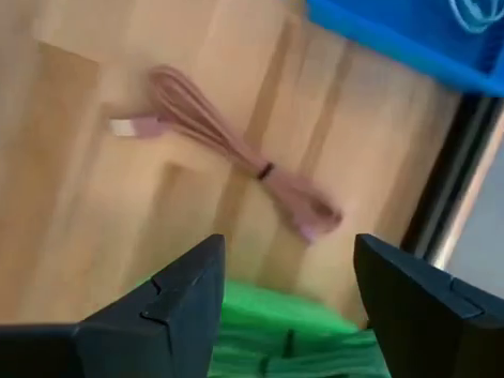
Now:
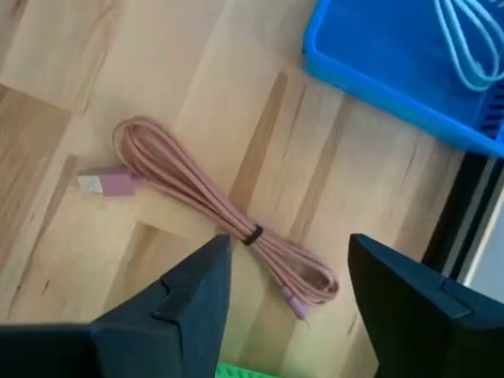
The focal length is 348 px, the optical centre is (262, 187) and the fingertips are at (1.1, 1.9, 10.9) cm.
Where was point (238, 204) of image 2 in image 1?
[252, 144]
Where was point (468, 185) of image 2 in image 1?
[464, 124]
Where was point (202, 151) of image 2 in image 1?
[218, 96]
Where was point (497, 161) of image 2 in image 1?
[491, 100]
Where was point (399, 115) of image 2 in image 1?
[398, 58]
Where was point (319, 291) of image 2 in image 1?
[326, 220]
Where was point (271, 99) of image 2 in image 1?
[278, 48]
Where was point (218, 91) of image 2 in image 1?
[230, 41]
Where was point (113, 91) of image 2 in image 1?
[138, 44]
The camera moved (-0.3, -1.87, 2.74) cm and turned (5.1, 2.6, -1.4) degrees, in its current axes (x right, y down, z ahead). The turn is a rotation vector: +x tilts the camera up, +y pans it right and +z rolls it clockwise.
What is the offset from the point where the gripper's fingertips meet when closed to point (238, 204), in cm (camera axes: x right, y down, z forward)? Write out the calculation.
Same point in image 1: (252, 144)
Lens distortion: small
With the camera's turn undone = (252, 144) rotated by (-5.1, -2.6, 1.4) degrees = (237, 175)
Disparity in y = 175 - 204 = -29 px
Pixels from centre = 175 - 187 = -12 px
Depth = (focal length * move down - pixels from centre * move ahead) / disparity = (348 * (-1.87) - (-12) * 2.74) / (-29) = (-650.76 - (-32.88)) / (-29) = -617.88 / (-29) = 21.3 cm
Right of the camera = (x - centre x) * depth / focal length = (238 - 262) * 21.3 / 348 = -1.5 cm
Down from the camera = (y - centre y) * depth / focal length = (204 - 187) * 21.3 / 348 = 1.0 cm
Offset = (right, down, depth) - fingertips = (-1.5, 1.0, 21.3) - (1.1, 1.9, 10.9) = (-2.6, -0.9, 10.4) cm
Between the fingers? no
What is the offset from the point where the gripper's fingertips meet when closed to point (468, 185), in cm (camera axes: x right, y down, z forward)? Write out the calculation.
Same point in image 1: (464, 124)
Lens distortion: small
With the camera's turn undone = (464, 124) rotated by (-5.1, -2.6, 1.4) degrees = (442, 161)
Disparity in x = 442 - 468 = -26 px
Pixels from centre = 442 - 262 = 180 px
Depth = (focal length * move right - pixels from centre * move ahead) / disparity = (348 * (-0.3) - 180 * 2.74) / (-26) = (-104.4 - 493.2) / (-26) = -597.6 / (-26) = 23.0 cm
Right of the camera = (x - centre x) * depth / focal length = (468 - 262) * 23.0 / 348 = 13.6 cm
Down from the camera = (y - centre y) * depth / focal length = (185 - 187) * 23.0 / 348 = -0.1 cm
Offset = (right, down, depth) - fingertips = (13.6, -0.1, 23.0) - (1.1, 1.9, 10.9) = (12.5, -2.0, 12.1) cm
Between the fingers? no
